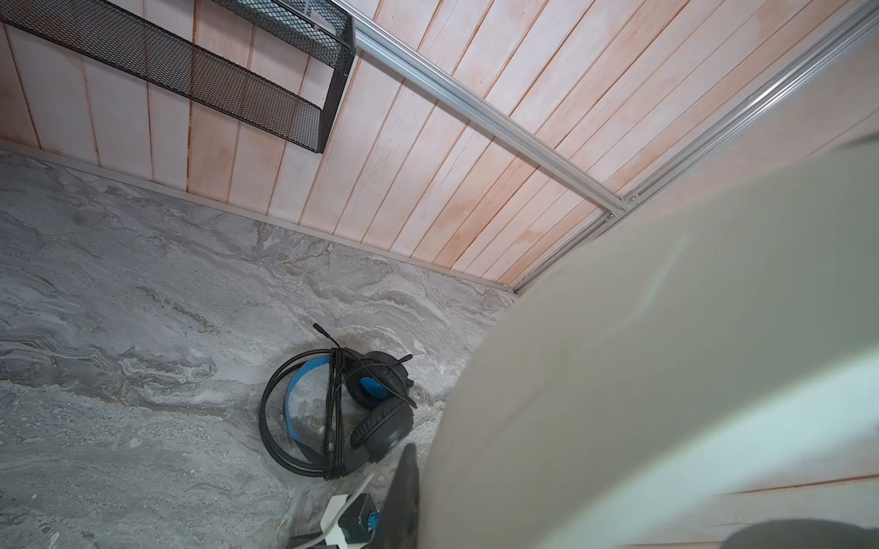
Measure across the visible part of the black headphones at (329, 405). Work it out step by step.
Real size ≈ 22.5 cm
Endpoints: (266, 385), (409, 432)
Apparent size = √((409 − 266)² + (432 − 385)²) = 151 px
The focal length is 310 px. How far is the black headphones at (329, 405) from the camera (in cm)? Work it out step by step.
Distance from the camera = focal length × real size ÷ apparent size = 310 × 22.5 ÷ 151 = 46.2 cm
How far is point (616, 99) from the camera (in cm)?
60.1
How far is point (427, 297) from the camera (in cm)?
76.4
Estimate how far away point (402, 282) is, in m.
0.744
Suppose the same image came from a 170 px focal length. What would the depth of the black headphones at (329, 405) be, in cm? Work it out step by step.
Distance from the camera = focal length × real size ÷ apparent size = 170 × 22.5 ÷ 151 = 25.3 cm
